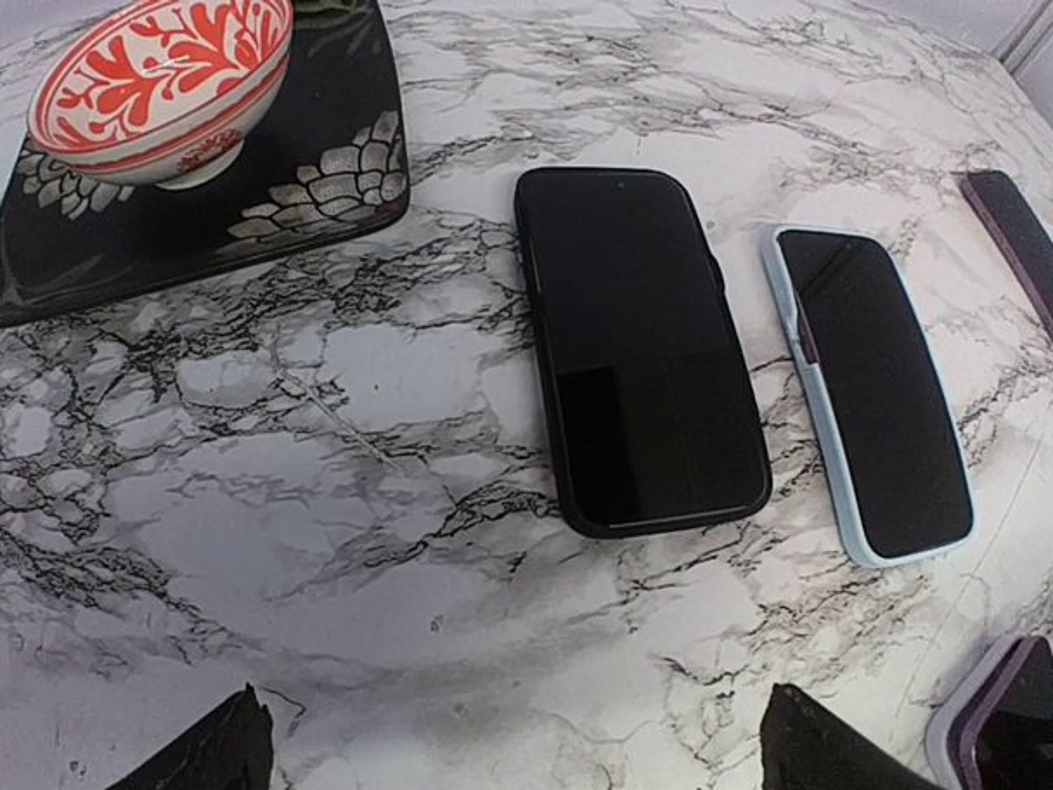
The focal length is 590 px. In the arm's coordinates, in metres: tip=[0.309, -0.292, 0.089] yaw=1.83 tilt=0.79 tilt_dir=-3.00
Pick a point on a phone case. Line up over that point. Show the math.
Phone case: at (854, 541)
Spot straight below the gripper: (486, 690)
Error right in the image ≈ 0.133 m
Error up in the image ≈ 0.041 m
Image right, in the arm's axes = (cos(yaw), sin(yaw)) = (cos(1.83), sin(1.83)) = (-0.256, 0.967)
Image up, in the arm's axes = (-sin(yaw), cos(yaw)) = (-0.967, -0.256)
Move = error right × image right + error up × image up = 0.133 × (-0.256, 0.967) + 0.041 × (-0.967, -0.256) = (-0.074, 0.118) m
Goal = tip + move = (0.309, -0.292) + (-0.074, 0.118) = (0.235, -0.174) m
Length of the move = √((-0.074)² + 0.118²) = 0.139 m
Lined up to begin with (within 0.02 m)? 0.139 ≥ 0.02, so no
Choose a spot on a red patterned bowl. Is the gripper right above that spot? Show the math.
Red patterned bowl: at (155, 103)
Spot straight below the gripper: (486, 690)
Error right in the image ≈ -0.158 m
Error up in the image ≈ 0.233 m
Image right, in the arm's axes = (cos(yaw), sin(yaw)) = (cos(1.83), sin(1.83)) = (-0.256, 0.967)
Image up, in the arm's axes = (-sin(yaw), cos(yaw)) = (-0.967, -0.256)
Move = error right × image right + error up × image up = -0.158 × (-0.256, 0.967) + 0.233 × (-0.967, -0.256) = (-0.185, -0.212) m
Goal = tip + move = (0.309, -0.292) + (-0.185, -0.212) = (0.124, -0.504) m
Length of the move = √((-0.185)² + (-0.212)²) = 0.281 m
Lined up (within 0.02 m)? 0.281 ≥ 0.02, so no
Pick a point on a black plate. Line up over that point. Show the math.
Black plate: at (319, 177)
Spot straight below the gripper: (486, 690)
Error right in the image ≈ -0.070 m
Error up in the image ≈ 0.190 m
Image right, in the arm's axes = (cos(yaw), sin(yaw)) = (cos(1.83), sin(1.83)) = (-0.256, 0.967)
Image up, in the arm's axes = (-sin(yaw), cos(yaw)) = (-0.967, -0.256)
Move = error right × image right + error up × image up = -0.070 × (-0.256, 0.967) + 0.190 × (-0.967, -0.256) = (-0.166, -0.116) m
Goal = tip + move = (0.309, -0.292) + (-0.166, -0.116) = (0.143, -0.408) m
Length of the move = √((-0.166)² + (-0.116)²) = 0.203 m
Lined up to begin with (within 0.02 m)? 0.203 ≥ 0.02, so no
